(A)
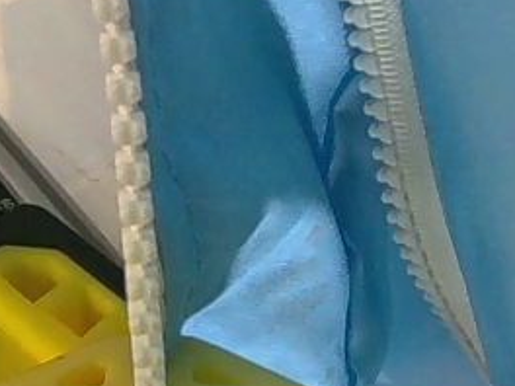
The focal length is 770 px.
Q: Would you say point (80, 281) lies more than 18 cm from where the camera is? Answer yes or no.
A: No.
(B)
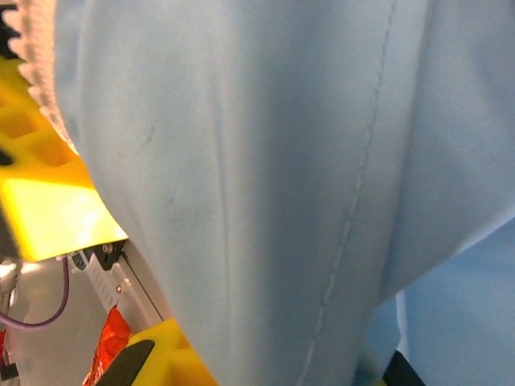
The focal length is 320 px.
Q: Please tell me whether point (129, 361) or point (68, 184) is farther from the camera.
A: point (68, 184)
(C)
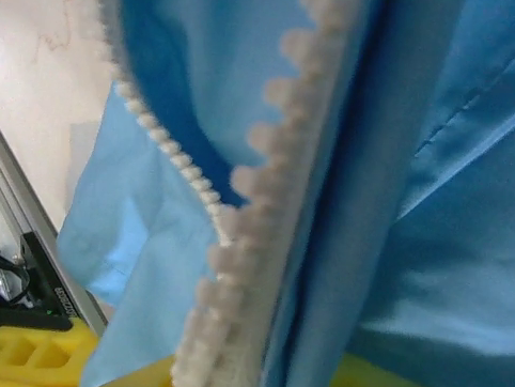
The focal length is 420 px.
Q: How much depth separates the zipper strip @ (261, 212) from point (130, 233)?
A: 11.1 cm, approximately.
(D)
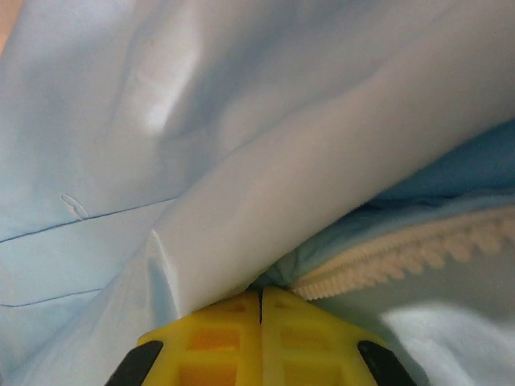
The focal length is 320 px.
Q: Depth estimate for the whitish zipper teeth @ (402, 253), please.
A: It's about 6.7 cm away.
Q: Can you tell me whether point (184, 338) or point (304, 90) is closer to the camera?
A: I'd say point (184, 338).
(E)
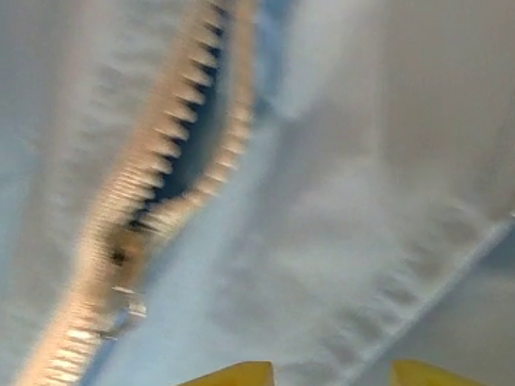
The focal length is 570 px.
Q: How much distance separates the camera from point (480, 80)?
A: I'd estimate 9.8 cm.
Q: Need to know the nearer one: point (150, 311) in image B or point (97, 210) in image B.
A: That's point (97, 210) in image B.
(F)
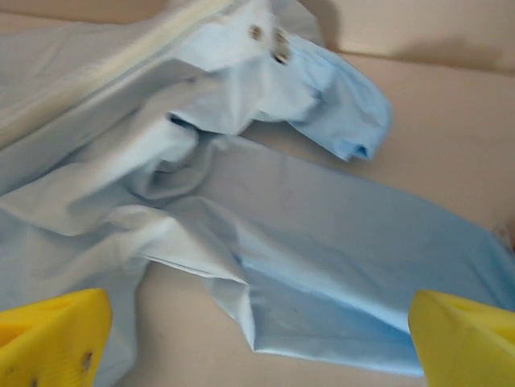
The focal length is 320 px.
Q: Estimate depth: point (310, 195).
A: Close to 31.1 cm.
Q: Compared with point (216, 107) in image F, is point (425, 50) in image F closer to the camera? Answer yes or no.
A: No.
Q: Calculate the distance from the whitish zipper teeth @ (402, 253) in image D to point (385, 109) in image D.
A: I get 3.0 cm.
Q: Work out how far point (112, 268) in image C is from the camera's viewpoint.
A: The camera is 17.0 cm from point (112, 268) in image C.
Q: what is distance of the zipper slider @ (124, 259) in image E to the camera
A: I'd say 13.1 cm.
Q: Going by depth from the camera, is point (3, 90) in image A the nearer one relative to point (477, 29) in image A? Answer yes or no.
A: No.
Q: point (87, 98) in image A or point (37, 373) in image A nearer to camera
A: Point (37, 373) in image A is closer to the camera.
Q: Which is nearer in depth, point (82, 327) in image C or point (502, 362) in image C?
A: The nearer one is point (502, 362) in image C.
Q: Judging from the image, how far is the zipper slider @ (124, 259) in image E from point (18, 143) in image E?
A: approx 8.4 cm
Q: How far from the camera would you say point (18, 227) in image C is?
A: 43.3 cm.
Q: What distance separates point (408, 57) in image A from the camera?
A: The camera is 11.9 cm from point (408, 57) in image A.
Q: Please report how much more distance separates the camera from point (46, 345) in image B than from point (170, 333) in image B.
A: My estimate is 47.0 cm.
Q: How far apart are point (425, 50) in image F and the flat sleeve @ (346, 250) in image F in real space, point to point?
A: The distance is about 31.7 cm.
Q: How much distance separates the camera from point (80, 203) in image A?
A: 32.4 cm.
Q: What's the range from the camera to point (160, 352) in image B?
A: 6.0 cm.
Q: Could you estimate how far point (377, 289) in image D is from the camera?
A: About 7.1 cm.
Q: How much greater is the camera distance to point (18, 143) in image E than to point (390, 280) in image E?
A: Depth difference is 7.9 cm.
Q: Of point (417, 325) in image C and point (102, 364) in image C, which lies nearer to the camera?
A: Should be point (417, 325) in image C.
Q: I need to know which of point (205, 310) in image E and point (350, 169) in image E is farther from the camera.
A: I think point (205, 310) in image E.
